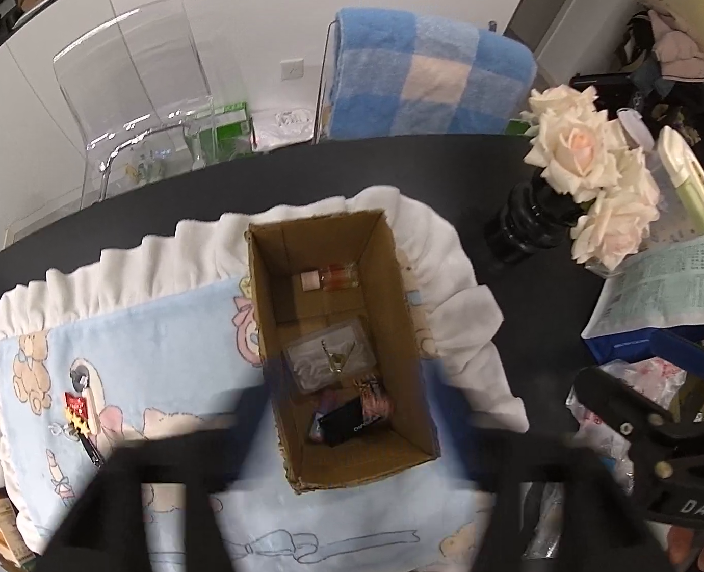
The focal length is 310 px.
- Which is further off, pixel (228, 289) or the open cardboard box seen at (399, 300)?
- Pixel (228, 289)
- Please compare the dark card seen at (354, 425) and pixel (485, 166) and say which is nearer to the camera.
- The dark card seen at (354, 425)
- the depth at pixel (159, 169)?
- 1085 millimetres
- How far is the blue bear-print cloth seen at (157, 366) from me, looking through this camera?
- 311 millimetres
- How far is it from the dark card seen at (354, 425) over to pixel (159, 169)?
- 1308 millimetres
